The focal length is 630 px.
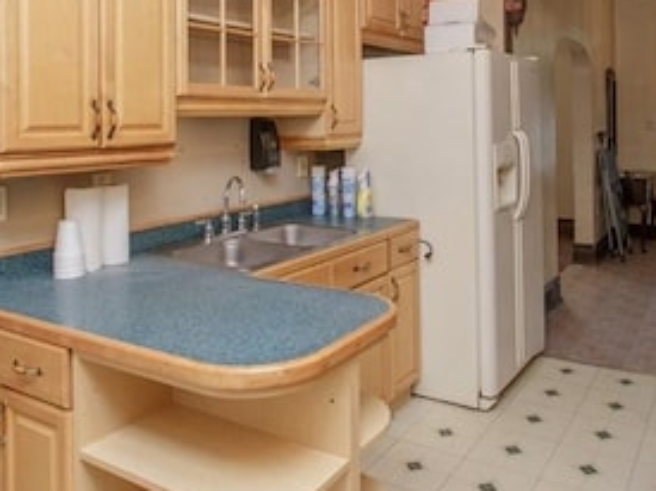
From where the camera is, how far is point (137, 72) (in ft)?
6.83

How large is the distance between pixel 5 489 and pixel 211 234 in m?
1.28

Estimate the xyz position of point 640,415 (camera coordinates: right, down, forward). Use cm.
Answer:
(149, 79, 307)

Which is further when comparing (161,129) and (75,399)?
(161,129)

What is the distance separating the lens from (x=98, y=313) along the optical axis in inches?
70.5

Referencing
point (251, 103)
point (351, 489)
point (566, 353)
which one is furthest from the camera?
point (566, 353)

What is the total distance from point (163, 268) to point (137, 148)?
0.44 metres

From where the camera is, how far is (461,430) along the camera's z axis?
9.94 ft

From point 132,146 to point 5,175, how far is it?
0.41 m

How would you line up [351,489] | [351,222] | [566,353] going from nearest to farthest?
[351,489] → [351,222] → [566,353]

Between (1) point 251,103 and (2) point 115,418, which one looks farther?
(1) point 251,103

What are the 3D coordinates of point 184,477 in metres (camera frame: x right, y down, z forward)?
(-0.32, 0.52, 1.61)

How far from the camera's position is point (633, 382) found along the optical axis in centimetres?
342

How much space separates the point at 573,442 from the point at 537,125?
1716 millimetres

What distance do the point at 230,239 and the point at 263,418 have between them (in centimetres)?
128

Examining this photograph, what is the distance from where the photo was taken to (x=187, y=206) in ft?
9.44

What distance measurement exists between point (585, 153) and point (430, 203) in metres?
3.81

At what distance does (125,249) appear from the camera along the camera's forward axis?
7.83 feet

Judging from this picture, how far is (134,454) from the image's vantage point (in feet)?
5.55

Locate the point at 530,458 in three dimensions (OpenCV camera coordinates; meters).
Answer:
(0.86, 0.87, 2.76)

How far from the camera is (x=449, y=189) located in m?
3.08

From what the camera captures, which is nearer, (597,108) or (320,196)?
(320,196)

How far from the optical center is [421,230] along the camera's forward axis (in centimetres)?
320
